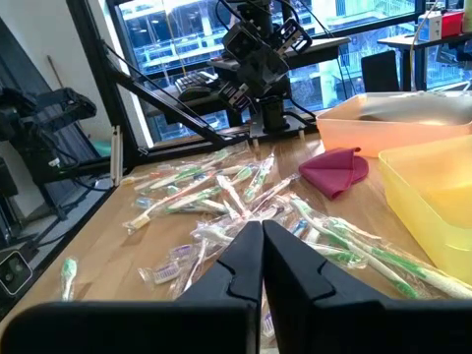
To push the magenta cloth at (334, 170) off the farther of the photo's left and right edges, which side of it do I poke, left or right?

Right

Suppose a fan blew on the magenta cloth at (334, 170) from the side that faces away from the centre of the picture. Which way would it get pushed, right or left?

Left

